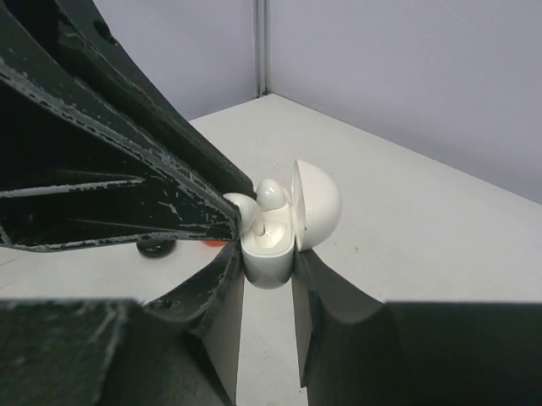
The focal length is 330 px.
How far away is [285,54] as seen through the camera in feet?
2.63

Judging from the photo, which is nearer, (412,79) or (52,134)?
(52,134)

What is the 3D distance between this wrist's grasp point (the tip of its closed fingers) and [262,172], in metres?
0.42

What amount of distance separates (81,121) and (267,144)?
1.857 feet

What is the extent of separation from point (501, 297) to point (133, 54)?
2.409 ft

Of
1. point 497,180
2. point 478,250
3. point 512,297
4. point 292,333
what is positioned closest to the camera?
point 292,333

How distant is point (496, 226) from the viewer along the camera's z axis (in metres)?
0.46

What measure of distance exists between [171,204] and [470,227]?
472 millimetres

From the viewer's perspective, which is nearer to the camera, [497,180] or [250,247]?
[250,247]

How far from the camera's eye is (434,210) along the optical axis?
0.49 m

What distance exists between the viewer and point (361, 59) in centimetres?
65.7

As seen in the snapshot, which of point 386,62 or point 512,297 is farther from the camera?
point 386,62

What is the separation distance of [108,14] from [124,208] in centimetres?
64.8

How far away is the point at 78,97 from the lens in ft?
0.30

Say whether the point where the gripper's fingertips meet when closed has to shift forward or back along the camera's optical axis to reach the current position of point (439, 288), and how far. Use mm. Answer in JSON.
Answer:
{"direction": "forward", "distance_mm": 230}

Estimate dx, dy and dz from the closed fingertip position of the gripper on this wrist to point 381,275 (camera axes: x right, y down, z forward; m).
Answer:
(0.133, 0.066, 0.246)

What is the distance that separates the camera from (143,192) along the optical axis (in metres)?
0.11

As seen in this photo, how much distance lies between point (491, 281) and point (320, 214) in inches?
14.84

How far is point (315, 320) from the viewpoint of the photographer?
7.5 cm

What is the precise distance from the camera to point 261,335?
1.098 feet

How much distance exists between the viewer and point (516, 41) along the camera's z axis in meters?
0.47

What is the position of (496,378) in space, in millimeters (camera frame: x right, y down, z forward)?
(20, 16, 30)

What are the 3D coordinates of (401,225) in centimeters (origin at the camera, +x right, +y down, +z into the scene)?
(18.3, 2.8, 46.4)

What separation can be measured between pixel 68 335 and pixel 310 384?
7.0 centimetres

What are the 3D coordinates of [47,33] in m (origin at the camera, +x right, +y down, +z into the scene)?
(-0.070, -0.054, 0.101)

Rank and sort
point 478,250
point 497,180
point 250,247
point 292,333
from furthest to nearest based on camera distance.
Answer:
point 497,180, point 478,250, point 292,333, point 250,247

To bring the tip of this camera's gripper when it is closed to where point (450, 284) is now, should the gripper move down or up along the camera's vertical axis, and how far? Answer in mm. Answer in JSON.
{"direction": "down", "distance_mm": 76}
